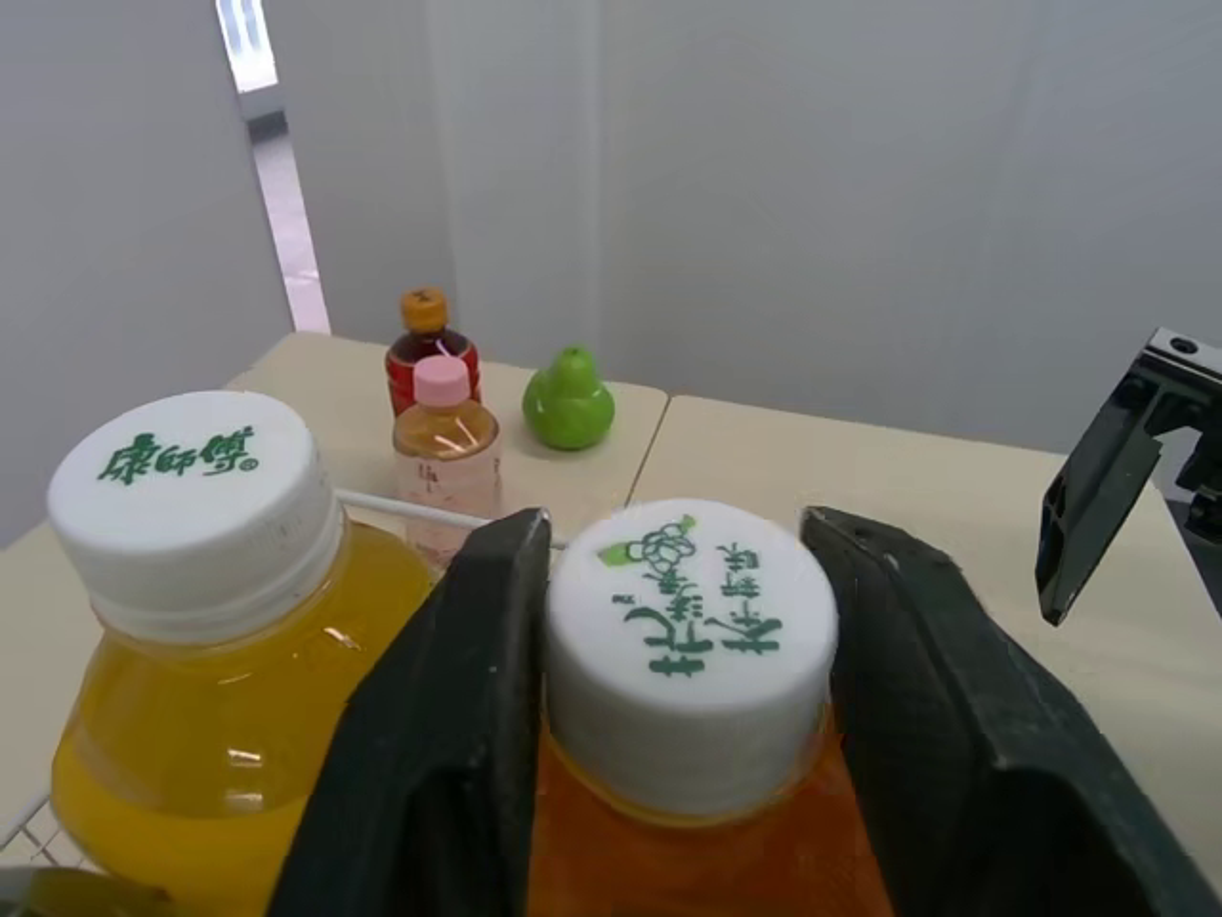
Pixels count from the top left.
the depth move for the green pear to reach the yellow drink bottle, relative to the camera, is closer
With respect to the green pear, the yellow drink bottle is positioned to the left in the frame.
Toward the green pear, the yellow drink bottle must move in the image in this vertical direction: up.
